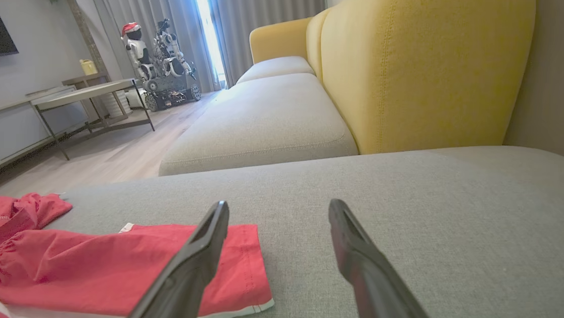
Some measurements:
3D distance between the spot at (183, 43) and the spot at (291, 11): 1.6 metres.
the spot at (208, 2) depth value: 3.5 metres.
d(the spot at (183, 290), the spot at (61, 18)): 4.1 metres.
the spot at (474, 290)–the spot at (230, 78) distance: 4.0 metres.
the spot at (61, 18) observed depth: 2.8 metres.
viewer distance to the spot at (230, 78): 3.8 metres.
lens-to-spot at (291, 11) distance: 3.5 metres.
